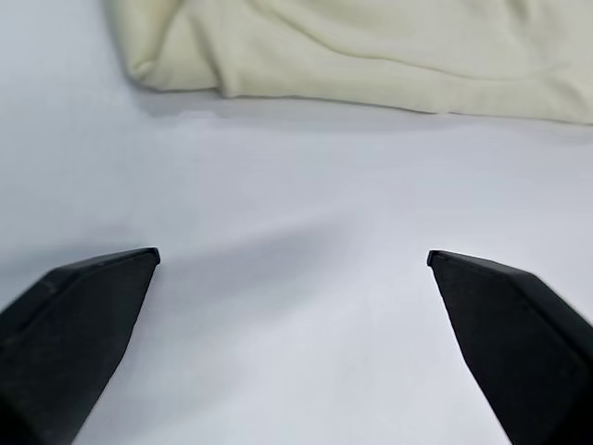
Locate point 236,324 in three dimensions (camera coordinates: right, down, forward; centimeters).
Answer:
(-2.4, 3.6, 11.5)

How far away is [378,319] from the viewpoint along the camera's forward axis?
0.138 metres

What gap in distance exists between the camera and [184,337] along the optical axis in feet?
0.348

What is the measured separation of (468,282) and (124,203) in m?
0.115

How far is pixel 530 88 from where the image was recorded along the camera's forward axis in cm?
18.6

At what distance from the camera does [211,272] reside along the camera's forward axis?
111 millimetres

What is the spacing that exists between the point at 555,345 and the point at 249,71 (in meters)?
0.123

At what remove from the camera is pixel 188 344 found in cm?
10.6

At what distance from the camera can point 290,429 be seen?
0.119m

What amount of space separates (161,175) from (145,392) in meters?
0.078

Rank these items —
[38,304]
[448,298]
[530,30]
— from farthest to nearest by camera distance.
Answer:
[530,30] → [448,298] → [38,304]

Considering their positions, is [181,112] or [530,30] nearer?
[181,112]

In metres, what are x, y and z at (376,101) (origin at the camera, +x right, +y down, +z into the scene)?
(0.041, -0.070, 0.144)

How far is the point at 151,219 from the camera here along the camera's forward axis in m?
0.105

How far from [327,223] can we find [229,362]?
74 millimetres

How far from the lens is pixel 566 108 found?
203 mm

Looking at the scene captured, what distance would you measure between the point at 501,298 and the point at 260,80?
111 mm

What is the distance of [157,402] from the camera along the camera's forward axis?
9.9 centimetres

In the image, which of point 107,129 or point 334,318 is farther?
point 334,318

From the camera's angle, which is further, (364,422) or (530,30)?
(530,30)

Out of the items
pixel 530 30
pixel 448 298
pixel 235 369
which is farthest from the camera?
pixel 530 30

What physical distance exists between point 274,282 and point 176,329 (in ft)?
0.139

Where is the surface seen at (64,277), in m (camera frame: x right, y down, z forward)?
(-0.052, 0.009, 0.063)
